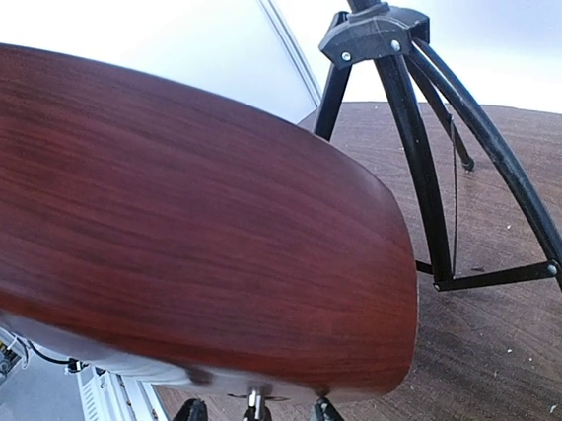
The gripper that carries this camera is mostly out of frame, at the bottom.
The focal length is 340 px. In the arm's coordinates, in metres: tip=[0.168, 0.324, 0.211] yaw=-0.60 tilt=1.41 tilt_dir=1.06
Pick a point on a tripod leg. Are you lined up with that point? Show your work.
Tripod leg: at (422, 84)
Spot straight below the gripper: (256, 413)
Error right in the picture ≈ 0.156 m
Error up in the picture ≈ 0.217 m
Picture right, in the arm's axes = (cos(yaw), sin(yaw)) = (cos(-0.60), sin(-0.60)) = (0.825, -0.565)
Picture up, in the arm's axes = (-sin(yaw), cos(yaw)) = (0.565, 0.825)
Move = error right × picture right + error up × picture up = 0.156 × (0.825, -0.565) + 0.217 × (0.565, 0.825) = (0.251, 0.091) m
Goal = tip + move = (0.168, 0.324) + (0.251, 0.091) = (0.419, 0.415) m
Length of the move = √(0.251² + 0.091²) = 0.267 m
Lined up (within 0.02 m)? 0.267 ≥ 0.02, so no
